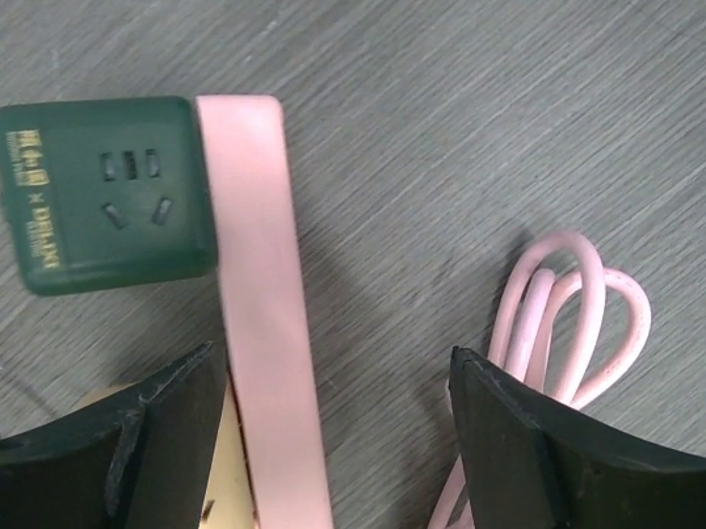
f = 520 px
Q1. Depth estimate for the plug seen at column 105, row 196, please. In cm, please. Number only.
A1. 14.9

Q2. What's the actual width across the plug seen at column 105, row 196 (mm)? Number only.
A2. 57

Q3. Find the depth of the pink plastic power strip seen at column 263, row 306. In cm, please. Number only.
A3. 17.2

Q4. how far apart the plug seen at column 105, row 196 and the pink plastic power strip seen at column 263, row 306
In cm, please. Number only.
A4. 5.8

